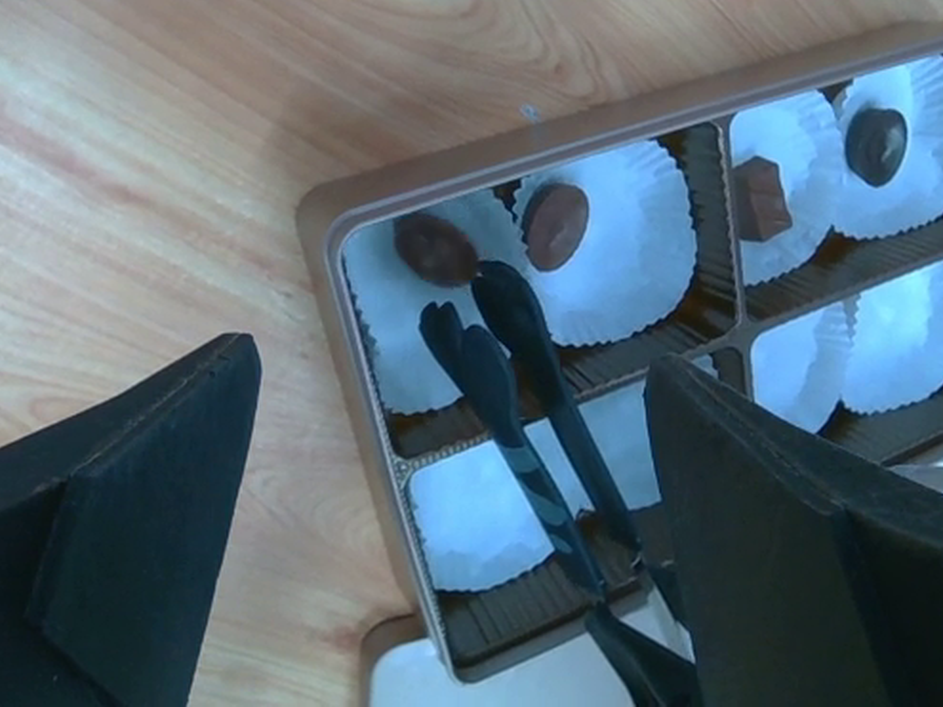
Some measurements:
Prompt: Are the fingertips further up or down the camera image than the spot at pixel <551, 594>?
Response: up

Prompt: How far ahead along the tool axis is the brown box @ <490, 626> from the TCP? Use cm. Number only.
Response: 2.2

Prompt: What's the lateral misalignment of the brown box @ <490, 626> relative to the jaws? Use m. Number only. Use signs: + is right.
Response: 0.016

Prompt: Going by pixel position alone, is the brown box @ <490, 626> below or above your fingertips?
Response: below

